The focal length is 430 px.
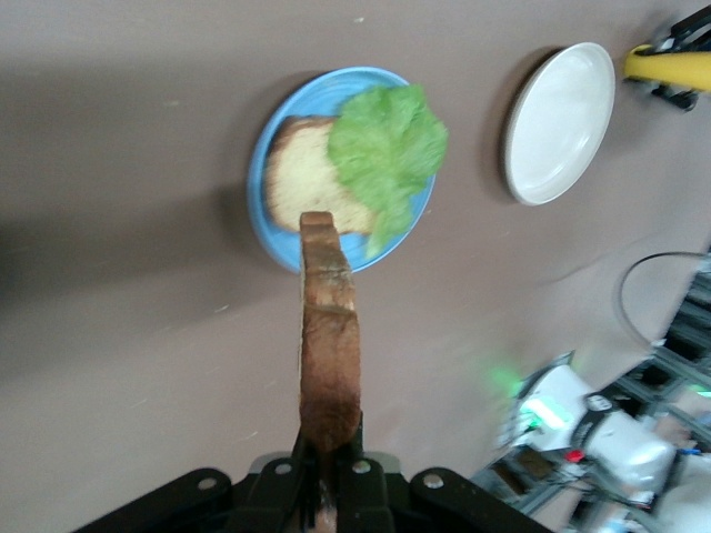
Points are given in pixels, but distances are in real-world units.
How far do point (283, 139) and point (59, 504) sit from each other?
413 mm

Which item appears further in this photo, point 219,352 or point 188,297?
point 219,352

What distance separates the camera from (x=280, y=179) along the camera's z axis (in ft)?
1.20

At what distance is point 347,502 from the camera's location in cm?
9.7

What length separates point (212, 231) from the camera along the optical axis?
0.38 metres

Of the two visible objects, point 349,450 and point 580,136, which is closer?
point 349,450

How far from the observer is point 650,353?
54.06 inches

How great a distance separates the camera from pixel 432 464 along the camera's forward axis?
0.84 metres

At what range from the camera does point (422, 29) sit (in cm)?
40.6

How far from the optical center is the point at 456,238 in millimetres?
568

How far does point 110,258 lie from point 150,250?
3.0cm

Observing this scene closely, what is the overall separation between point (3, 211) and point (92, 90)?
4.07 inches

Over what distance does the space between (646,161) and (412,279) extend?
1.752 ft

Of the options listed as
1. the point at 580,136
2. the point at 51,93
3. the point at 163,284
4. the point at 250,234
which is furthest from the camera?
the point at 580,136

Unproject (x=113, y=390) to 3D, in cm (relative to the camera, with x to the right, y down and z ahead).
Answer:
(-22.8, 11.0, 39.6)

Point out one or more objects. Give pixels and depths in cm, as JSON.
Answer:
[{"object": "blue plate", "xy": [257, 188], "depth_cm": 36.6}]

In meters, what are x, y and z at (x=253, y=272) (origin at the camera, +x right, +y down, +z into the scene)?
(-0.104, 0.001, 0.424)

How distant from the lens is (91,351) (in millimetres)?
369
